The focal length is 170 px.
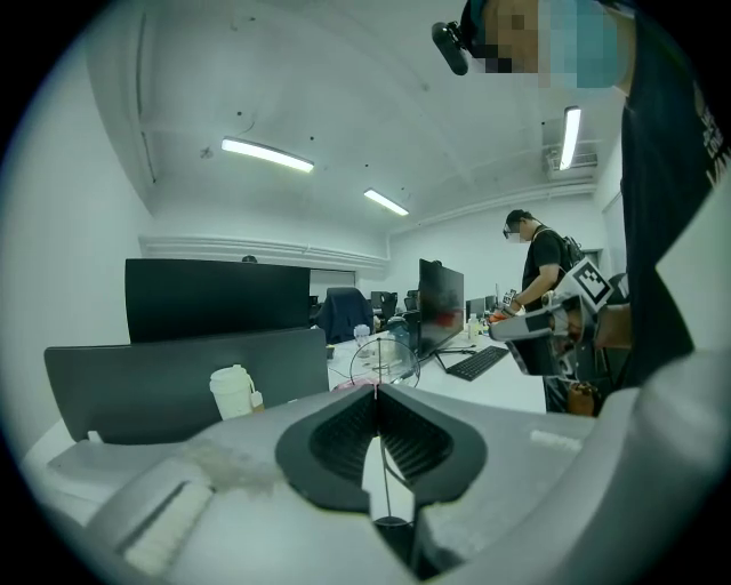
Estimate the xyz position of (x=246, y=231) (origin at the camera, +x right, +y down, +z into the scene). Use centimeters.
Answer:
(-208.9, -111.5, 247.1)

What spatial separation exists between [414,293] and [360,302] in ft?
8.493

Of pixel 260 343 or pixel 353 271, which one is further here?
pixel 353 271

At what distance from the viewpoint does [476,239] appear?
3.026 meters

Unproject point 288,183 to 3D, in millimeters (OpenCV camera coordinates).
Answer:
(-1514, -2132, 2727)

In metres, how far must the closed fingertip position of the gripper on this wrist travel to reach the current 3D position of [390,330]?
0.519

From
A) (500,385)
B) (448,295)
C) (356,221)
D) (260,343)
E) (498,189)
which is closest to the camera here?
(260,343)

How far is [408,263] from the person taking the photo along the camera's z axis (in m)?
4.185

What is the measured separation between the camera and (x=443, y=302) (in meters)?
0.756

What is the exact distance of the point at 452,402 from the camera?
0.244 feet

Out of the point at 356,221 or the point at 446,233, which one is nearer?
the point at 446,233

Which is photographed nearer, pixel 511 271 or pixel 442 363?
pixel 442 363

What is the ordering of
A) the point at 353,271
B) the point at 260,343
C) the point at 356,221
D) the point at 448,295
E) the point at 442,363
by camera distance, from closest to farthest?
the point at 260,343 < the point at 442,363 < the point at 448,295 < the point at 356,221 < the point at 353,271

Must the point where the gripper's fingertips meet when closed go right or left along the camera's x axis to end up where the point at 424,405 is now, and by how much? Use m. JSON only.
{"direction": "right", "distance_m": 0.020}

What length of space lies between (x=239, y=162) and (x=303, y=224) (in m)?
1.592

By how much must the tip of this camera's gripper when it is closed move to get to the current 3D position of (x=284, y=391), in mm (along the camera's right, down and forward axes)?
(-238, 205, 300)

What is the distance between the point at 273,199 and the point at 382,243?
111.72 inches

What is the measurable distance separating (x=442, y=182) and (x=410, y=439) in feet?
13.174

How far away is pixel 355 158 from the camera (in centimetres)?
238.3

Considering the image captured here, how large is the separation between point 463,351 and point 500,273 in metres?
2.758

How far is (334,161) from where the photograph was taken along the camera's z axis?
240.8cm

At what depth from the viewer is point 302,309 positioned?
64.3cm

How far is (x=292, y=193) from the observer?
118.52 inches

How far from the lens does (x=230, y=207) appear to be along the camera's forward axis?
2.261 m

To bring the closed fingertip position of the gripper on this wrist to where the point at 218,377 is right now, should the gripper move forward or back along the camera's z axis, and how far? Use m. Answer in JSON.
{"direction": "forward", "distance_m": 0.144}

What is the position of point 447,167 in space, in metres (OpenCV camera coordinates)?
(1.408, -2.346, 2.540)

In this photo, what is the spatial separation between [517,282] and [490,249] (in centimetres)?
80.5
